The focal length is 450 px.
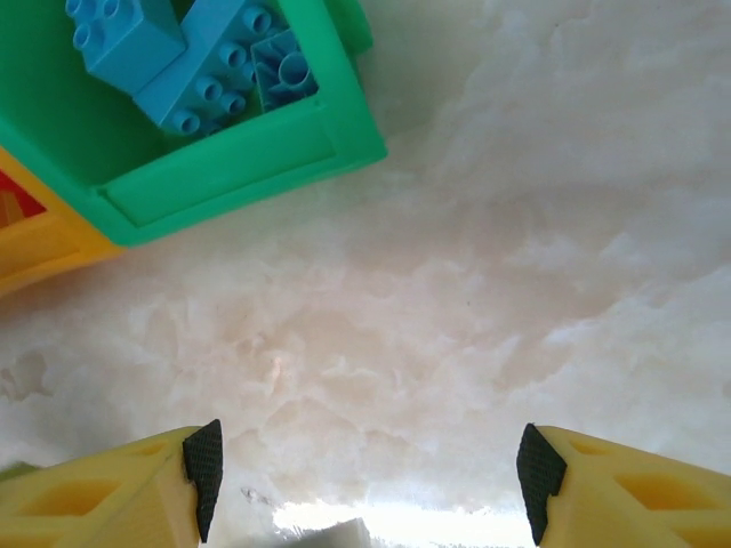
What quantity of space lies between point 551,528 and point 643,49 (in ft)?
0.496

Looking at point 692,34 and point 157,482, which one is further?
point 692,34

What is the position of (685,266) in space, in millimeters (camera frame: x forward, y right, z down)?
(145, 104, -4)

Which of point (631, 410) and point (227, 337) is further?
point (227, 337)

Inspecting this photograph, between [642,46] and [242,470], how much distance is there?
23.0cm

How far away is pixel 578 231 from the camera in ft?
0.511

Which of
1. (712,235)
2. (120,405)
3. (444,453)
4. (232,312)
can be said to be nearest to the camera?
(712,235)

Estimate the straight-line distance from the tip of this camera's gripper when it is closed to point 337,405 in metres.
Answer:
0.098

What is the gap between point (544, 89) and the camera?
0.522ft

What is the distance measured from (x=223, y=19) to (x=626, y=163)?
0.153 m

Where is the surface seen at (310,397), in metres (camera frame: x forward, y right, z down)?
(0.193, -0.024, 0.051)

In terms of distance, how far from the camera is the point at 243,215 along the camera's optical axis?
0.204 m

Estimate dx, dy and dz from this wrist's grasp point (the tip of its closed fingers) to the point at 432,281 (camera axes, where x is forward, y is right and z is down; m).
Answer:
(0.081, 0.025, -0.034)

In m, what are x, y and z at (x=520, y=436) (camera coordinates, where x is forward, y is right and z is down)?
(0.163, 0.056, 0.058)

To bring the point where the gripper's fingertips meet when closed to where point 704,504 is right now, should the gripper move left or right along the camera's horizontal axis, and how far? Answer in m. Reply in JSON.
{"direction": "right", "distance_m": 0.047}

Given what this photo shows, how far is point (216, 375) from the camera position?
210 millimetres

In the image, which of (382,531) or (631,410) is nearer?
(631,410)

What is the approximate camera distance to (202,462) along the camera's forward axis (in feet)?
0.287

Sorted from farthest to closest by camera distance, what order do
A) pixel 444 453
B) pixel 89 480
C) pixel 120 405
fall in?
pixel 120 405, pixel 444 453, pixel 89 480

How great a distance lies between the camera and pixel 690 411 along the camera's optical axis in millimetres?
144

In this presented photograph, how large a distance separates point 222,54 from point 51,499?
15.8cm

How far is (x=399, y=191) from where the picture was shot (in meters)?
0.178

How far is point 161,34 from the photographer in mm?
159

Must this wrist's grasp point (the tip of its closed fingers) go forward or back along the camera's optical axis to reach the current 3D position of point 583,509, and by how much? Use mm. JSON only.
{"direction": "back", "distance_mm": 24}

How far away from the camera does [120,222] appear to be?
0.175m

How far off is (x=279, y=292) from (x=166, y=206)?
58mm

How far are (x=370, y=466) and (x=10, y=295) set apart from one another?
23.5cm
